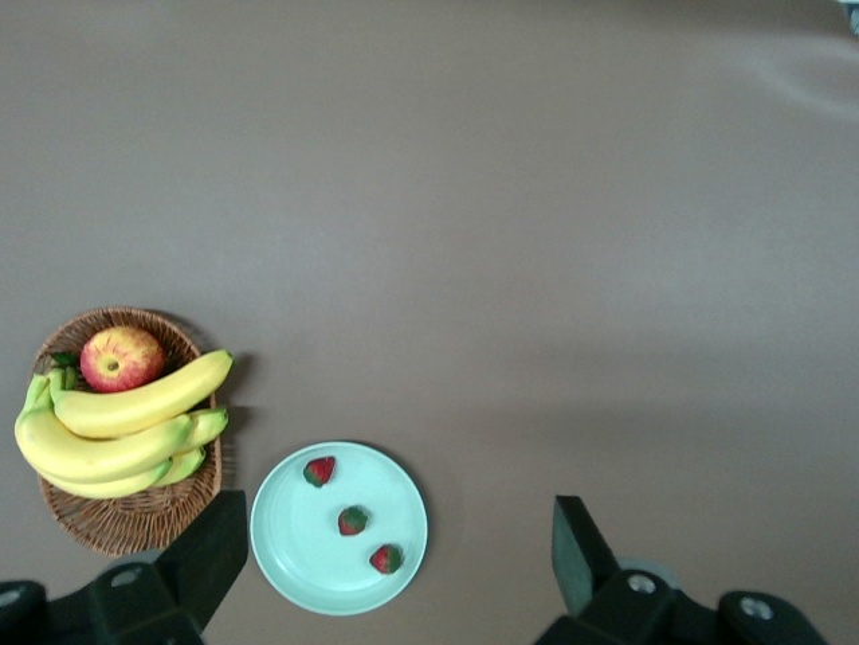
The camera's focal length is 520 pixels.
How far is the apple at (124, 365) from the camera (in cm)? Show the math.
Physical size ~ 6.7 cm
Edges: (111, 327), (132, 389)
Apparent size = sqrt((132 - 111)**2 + (389 - 327)**2) = 65 px
Distance = focal length * physical size / apparent size = 520 * 6.7 / 65 = 53.6 cm
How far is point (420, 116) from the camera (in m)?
0.581
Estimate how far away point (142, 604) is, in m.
0.095
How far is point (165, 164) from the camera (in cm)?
58.2
